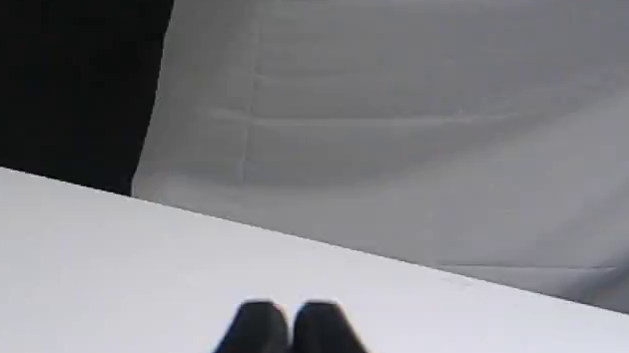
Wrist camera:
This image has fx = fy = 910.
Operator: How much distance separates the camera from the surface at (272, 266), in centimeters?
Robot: From the lens, the surface at (272, 266) is about 65.0 centimeters away.
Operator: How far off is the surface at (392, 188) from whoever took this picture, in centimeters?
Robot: The surface at (392, 188) appears at a camera distance of 96.8 centimeters.
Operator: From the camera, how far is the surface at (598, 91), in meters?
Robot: Along the camera's viewing axis, the surface at (598, 91) is 0.945 meters out.
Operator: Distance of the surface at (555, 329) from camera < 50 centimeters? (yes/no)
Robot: no
